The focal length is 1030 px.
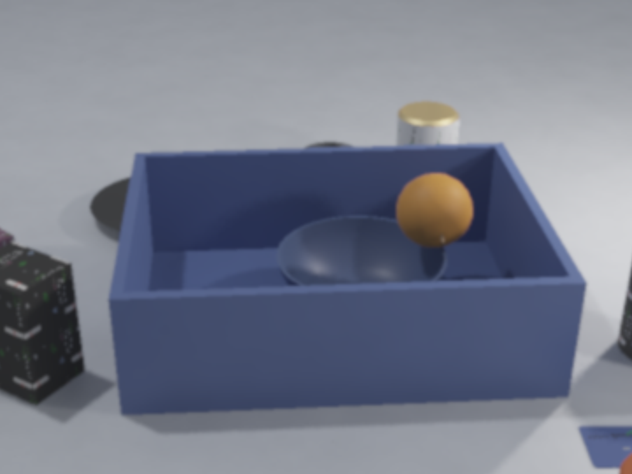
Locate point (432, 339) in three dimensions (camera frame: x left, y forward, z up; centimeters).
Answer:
(-10.0, 88.3, -8.8)

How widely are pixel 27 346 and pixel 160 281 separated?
0.237 m

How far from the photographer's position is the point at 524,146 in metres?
1.424

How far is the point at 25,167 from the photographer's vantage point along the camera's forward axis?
4.444 feet

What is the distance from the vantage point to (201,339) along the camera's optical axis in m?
0.864

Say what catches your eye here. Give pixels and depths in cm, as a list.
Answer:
- card [625, 439]: 87.2 cm

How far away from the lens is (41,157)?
1.385m

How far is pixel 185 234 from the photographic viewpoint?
1141 millimetres

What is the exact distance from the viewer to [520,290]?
866 millimetres

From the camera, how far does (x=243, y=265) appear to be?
3.684ft

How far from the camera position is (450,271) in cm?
111.6

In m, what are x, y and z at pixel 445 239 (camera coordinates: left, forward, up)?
(-0.127, 1.014, -0.003)
